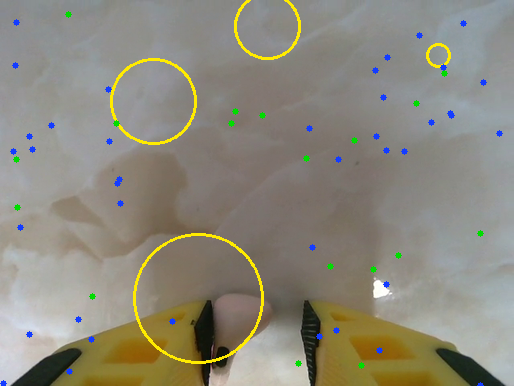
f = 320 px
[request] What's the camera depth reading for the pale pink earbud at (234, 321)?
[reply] 3.5 inches
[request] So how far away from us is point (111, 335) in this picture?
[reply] 2.7 inches
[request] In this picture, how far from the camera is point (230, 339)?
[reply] 3.5 inches
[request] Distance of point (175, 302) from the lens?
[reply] 3.7 inches
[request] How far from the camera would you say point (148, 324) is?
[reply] 2.9 inches
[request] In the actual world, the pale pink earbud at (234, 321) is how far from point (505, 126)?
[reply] 3.4 inches
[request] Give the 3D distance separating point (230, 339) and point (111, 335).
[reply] 1.3 inches
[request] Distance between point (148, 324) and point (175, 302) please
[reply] 0.8 inches
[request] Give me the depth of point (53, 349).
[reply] 4.0 inches
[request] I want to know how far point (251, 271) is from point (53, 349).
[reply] 2.8 inches
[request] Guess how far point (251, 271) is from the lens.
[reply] 3.6 inches
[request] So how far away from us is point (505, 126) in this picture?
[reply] 3.1 inches
